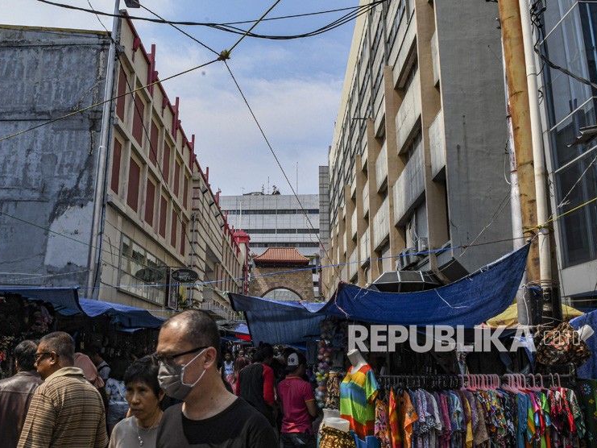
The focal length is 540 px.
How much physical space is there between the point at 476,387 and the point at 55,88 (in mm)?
13877

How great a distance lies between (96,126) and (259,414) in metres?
14.2

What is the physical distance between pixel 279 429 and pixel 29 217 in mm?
9630

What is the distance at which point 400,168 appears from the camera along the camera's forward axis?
19.5 m

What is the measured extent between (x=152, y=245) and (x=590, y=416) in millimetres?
17009

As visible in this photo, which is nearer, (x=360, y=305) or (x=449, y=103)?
(x=360, y=305)

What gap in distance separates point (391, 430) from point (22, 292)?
19.2ft

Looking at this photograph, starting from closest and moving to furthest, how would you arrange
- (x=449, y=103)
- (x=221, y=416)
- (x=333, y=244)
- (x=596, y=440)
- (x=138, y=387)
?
(x=221, y=416) → (x=138, y=387) → (x=596, y=440) → (x=449, y=103) → (x=333, y=244)

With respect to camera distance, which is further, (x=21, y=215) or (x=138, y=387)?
(x=21, y=215)

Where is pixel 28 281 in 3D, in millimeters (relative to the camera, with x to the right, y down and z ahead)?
(-7012, 1497, 13735)

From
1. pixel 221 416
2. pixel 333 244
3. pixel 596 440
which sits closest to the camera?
pixel 221 416

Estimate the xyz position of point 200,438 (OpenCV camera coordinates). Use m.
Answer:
(-0.39, 0.86, 2.12)

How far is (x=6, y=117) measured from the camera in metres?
14.7

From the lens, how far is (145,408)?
348 cm

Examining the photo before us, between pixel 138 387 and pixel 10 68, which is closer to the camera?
pixel 138 387

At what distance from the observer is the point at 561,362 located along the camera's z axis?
5455mm

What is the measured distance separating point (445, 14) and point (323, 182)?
3365 cm

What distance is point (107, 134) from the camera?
14.8m

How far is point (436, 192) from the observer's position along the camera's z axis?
49.0 feet

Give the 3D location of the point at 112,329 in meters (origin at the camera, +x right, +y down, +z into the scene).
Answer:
(-4.21, 2.40, 12.01)

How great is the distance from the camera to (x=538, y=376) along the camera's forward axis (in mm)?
5769

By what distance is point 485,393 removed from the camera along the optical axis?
568 centimetres

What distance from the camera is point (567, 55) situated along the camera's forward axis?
10.5 metres
